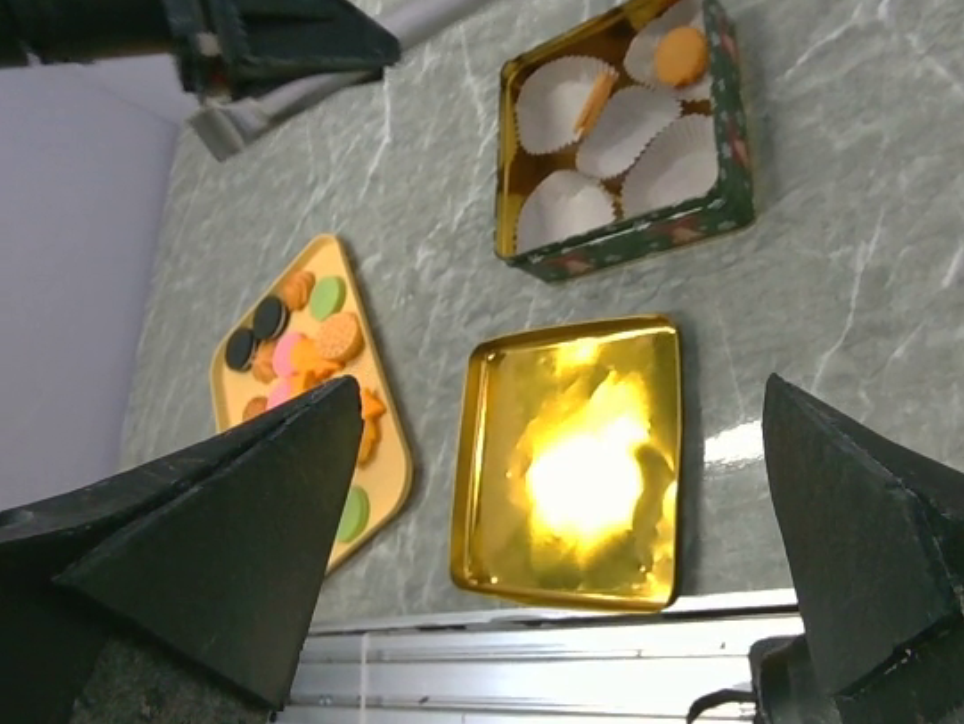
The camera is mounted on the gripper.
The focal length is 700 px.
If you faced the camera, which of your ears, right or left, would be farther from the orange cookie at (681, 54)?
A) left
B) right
B

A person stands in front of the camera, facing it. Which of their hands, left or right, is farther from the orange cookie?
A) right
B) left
A

